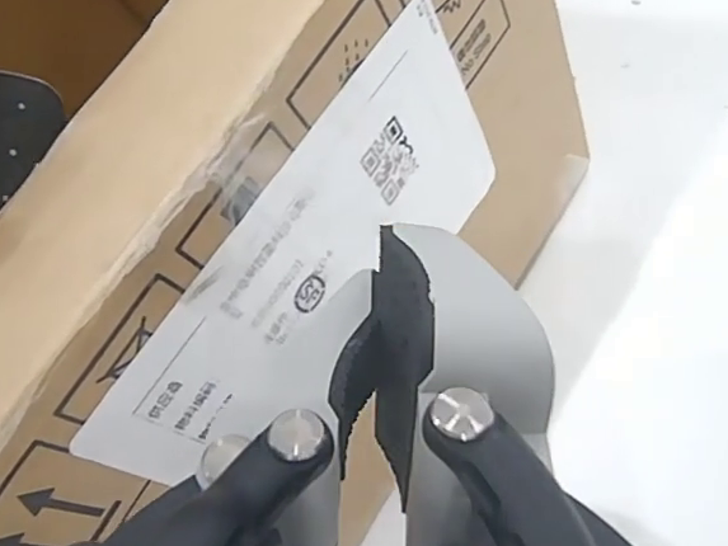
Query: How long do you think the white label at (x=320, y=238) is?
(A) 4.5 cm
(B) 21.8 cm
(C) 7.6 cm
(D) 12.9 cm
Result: D
